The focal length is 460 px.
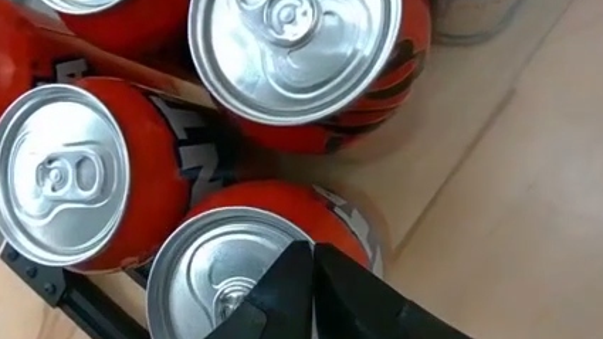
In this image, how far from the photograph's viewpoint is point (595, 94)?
246 mm

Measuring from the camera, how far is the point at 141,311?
311mm

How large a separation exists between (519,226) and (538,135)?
0.162ft

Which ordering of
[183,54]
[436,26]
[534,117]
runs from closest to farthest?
[183,54]
[436,26]
[534,117]

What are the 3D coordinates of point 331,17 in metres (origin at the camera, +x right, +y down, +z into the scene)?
(0.007, -0.036, 0.110)

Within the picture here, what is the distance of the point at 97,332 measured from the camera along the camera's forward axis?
0.302m

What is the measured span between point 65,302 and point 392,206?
234 mm

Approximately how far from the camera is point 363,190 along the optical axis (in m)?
0.231

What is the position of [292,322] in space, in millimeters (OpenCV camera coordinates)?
(-1, 22, 66)

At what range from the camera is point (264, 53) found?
11.4cm

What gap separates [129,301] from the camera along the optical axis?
1.027ft

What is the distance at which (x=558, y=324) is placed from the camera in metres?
0.249

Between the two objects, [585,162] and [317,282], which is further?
[585,162]

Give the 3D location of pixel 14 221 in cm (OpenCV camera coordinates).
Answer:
(-8.8, 1.6, 13.4)

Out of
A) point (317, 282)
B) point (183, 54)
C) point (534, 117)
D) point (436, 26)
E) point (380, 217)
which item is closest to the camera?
point (317, 282)

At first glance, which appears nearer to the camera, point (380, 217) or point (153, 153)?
point (153, 153)

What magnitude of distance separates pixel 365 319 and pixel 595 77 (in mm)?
237

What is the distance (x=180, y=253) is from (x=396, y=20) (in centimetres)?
8.0

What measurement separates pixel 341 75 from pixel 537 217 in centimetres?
19.0

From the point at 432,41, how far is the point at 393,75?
12.1 centimetres

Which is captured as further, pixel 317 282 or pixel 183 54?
pixel 183 54

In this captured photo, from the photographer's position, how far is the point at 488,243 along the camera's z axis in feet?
0.847

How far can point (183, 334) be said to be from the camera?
12.6cm
